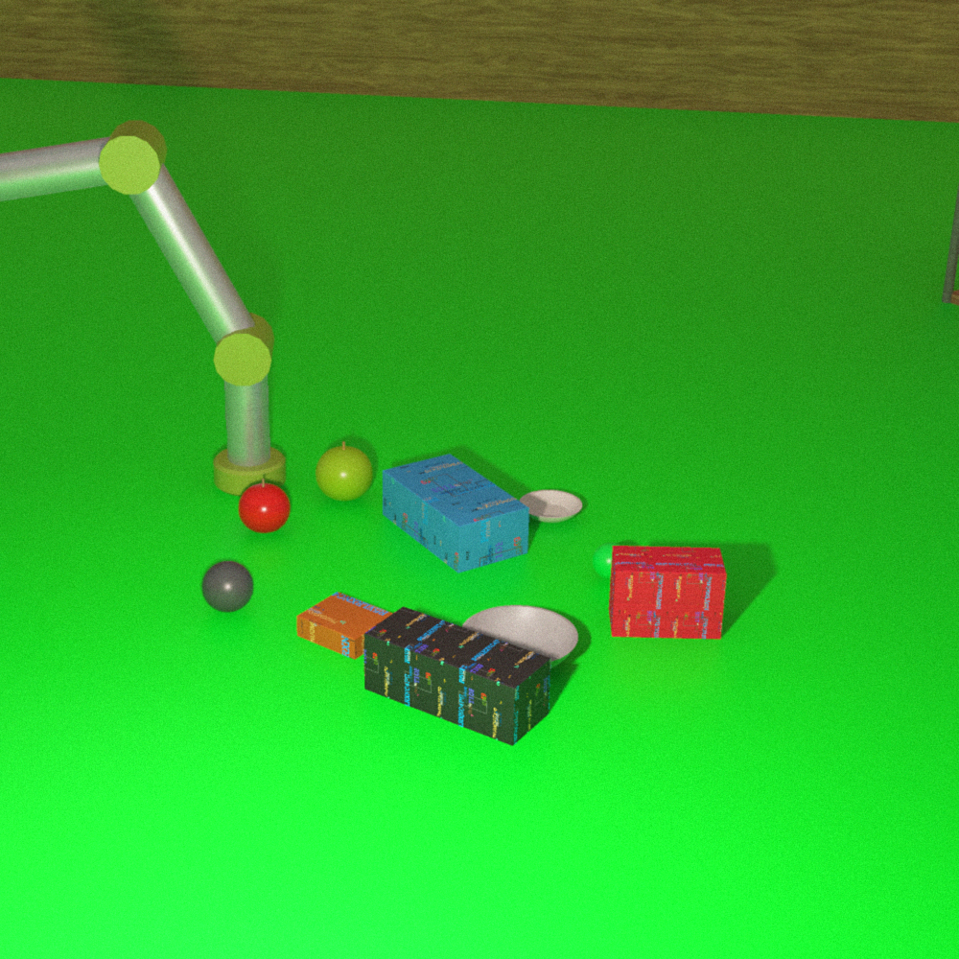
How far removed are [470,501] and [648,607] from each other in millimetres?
282

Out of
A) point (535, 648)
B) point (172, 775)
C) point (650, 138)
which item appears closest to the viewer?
point (172, 775)

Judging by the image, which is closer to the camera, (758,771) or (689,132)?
(758,771)

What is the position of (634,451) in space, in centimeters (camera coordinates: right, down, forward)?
(20.9, -3.8, 226.7)

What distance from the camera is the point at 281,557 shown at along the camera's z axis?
1973 mm

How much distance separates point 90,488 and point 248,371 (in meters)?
0.268

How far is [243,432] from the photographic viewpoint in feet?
6.877

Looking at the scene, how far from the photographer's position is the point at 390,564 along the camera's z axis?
1.963 meters

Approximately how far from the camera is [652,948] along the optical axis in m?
1.374

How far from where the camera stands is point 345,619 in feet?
5.892

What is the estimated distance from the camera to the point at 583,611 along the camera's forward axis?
1.873 metres

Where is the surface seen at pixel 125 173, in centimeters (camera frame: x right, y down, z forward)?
(-40.9, -35.3, 193.6)

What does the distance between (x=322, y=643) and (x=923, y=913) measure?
68.5 centimetres

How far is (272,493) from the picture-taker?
6.575 ft

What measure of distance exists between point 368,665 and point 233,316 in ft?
1.777

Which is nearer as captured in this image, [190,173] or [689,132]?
[190,173]

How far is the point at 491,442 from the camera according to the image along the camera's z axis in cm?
228.4

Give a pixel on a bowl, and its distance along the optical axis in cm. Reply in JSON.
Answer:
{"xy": [551, 505], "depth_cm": 210.2}
